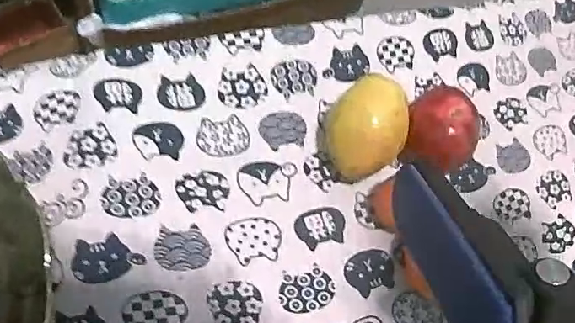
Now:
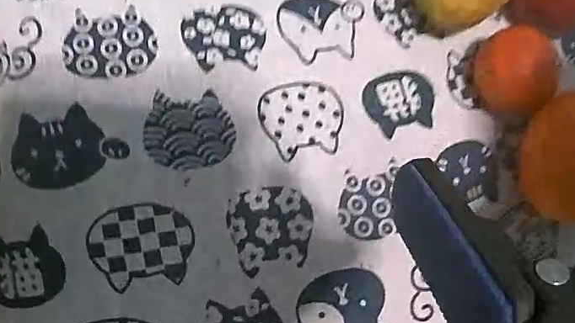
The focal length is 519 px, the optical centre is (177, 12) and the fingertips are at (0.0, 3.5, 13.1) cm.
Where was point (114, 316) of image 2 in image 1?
out of view
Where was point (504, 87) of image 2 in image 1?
[396, 214]
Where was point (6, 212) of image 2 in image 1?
[68, 298]
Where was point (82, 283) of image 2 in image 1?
out of view
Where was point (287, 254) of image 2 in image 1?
[245, 321]
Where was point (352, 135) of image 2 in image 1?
[287, 249]
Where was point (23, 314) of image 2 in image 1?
out of view
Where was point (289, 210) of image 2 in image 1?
[246, 295]
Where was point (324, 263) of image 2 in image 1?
out of view
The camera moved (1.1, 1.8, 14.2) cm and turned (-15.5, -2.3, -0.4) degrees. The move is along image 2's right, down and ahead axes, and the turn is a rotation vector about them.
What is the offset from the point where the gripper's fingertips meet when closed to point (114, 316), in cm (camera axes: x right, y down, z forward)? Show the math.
In image 1: out of view, so can't triangulate
Depth ≈ 16.8 cm
Right of the camera ≈ -2.4 cm
Down from the camera ≈ 11.3 cm
Offset = (right, down, depth) - fingertips = (-2.4, 11.3, 16.8) - (0.0, 3.5, 13.1) = (-2.4, 7.8, 3.7) cm
Between the fingers? no
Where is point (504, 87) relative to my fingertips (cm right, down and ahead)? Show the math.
In image 1: (396, 214)
Lens distortion: too large to triangulate
Depth ≈ 20.8 cm
Right of the camera ≈ 15.5 cm
Down from the camera ≈ 3.6 cm
Offset = (right, down, depth) - fingertips = (15.5, 3.6, 20.8) - (0.0, 3.5, 13.1) = (15.5, 0.1, 7.7) cm
Between the fingers? no
